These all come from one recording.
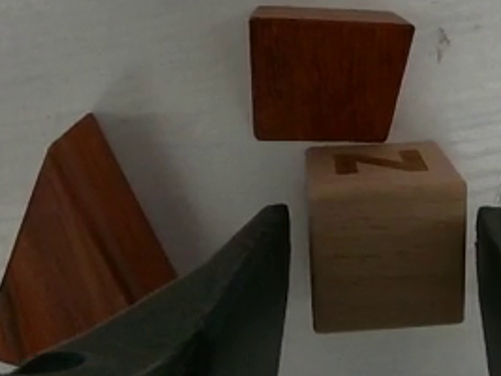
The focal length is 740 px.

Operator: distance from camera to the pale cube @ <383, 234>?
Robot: 13.5 cm.
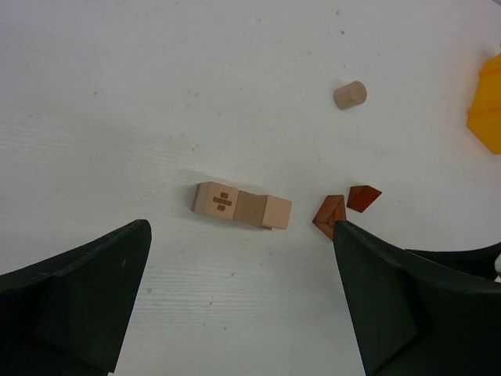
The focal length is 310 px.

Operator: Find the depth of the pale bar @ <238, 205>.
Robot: 28.9 cm.
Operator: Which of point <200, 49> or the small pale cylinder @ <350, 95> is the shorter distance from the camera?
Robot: Point <200, 49>.
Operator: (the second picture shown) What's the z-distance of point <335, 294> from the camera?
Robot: 39.3 cm.
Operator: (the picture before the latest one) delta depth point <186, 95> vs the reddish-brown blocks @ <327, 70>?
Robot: 2.1 cm.
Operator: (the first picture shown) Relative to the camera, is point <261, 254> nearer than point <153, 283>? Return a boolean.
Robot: True
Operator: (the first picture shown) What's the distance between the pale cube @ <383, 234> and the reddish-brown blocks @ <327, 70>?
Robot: 3.2 cm.
